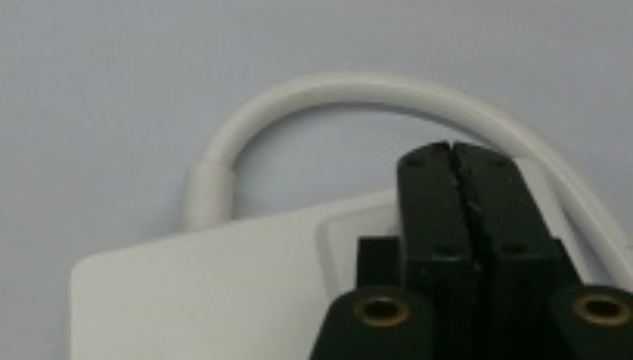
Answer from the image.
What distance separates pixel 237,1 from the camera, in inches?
Looks like 7.1 in.
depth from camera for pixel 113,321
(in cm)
I'd say 11.3 cm.
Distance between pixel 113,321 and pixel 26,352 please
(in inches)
About 1.4 in, straight-line.
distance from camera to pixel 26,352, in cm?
13.8 cm.
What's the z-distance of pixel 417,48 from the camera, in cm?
The camera is 16.6 cm from pixel 417,48.
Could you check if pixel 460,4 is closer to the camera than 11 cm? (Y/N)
N.
